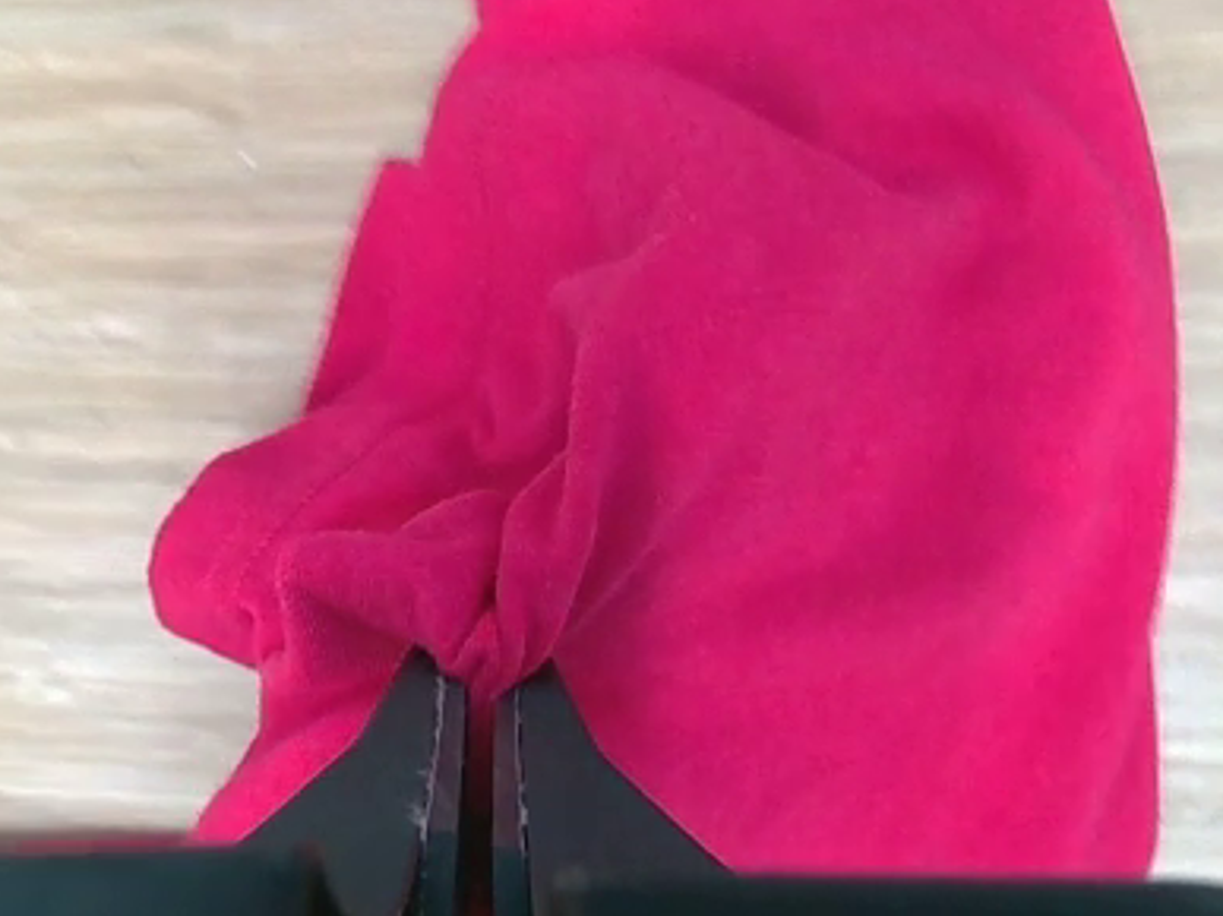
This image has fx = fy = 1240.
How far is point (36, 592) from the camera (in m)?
0.253
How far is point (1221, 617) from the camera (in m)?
0.221
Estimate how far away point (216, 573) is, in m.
0.203
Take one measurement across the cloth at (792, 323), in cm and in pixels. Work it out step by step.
Actual span ≈ 14.5 cm
Edge pixels: (334, 316), (1171, 329)
Apparent span = √((1171 − 334)² + (329 − 316)²) = 837 px
